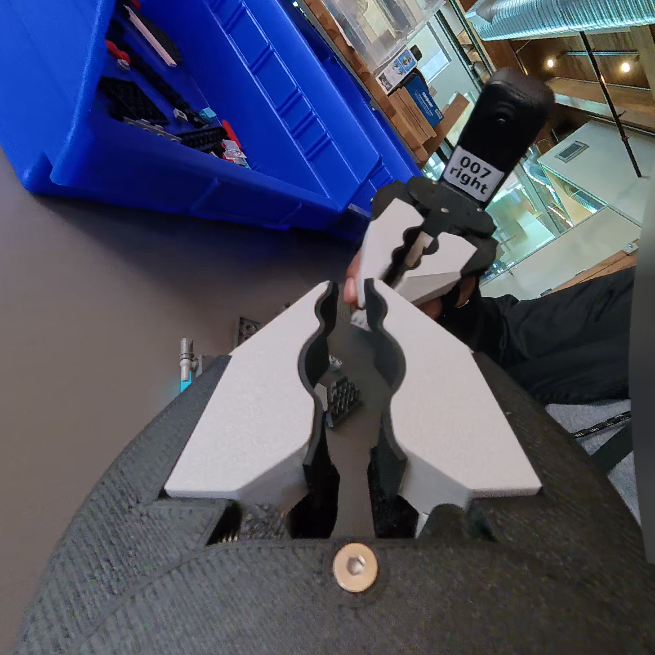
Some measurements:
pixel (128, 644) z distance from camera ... 4.6 centimetres
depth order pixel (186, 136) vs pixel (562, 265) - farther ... Pixel (562, 265)
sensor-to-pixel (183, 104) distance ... 28.8 centimetres
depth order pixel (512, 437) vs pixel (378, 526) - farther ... Pixel (378, 526)
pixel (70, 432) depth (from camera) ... 12.5 centimetres
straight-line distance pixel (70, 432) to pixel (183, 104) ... 26.5 centimetres
